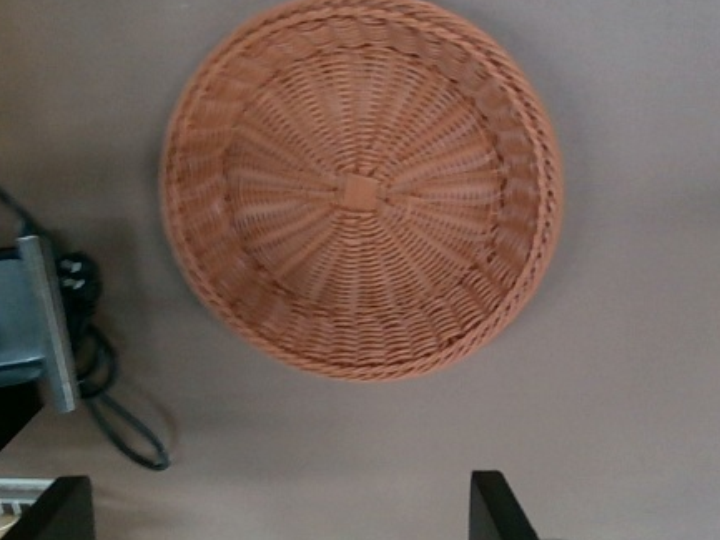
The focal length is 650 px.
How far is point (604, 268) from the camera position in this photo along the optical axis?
0.529 m

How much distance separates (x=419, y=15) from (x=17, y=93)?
33.3cm

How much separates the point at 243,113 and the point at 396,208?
0.456 feet

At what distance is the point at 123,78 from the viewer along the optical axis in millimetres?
509

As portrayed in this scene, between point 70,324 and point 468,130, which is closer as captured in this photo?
point 468,130

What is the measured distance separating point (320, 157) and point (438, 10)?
0.145 metres

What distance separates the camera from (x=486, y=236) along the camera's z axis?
0.511 m

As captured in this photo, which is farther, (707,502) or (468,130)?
(707,502)

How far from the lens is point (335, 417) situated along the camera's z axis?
60.8 centimetres

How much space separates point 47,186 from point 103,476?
303mm

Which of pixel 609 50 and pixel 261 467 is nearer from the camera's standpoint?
pixel 609 50

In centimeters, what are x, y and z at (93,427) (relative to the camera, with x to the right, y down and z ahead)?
(-26.3, 15.6, 63.9)

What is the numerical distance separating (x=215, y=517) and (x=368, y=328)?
28.9cm

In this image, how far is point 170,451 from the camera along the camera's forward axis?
0.642 metres

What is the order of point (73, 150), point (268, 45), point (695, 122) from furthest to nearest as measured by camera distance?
point (73, 150)
point (695, 122)
point (268, 45)

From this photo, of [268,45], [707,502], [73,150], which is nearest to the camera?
[268,45]

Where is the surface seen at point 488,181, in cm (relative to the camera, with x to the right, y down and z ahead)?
(9.9, -6.8, 49.8)

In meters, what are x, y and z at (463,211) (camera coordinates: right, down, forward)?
(0.082, -0.046, 0.509)

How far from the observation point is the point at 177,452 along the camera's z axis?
64.1cm

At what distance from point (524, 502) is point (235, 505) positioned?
290 millimetres

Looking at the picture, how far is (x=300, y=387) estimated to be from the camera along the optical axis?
0.600 meters

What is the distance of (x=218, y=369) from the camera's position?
0.600 metres

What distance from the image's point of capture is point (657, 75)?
1.543 feet
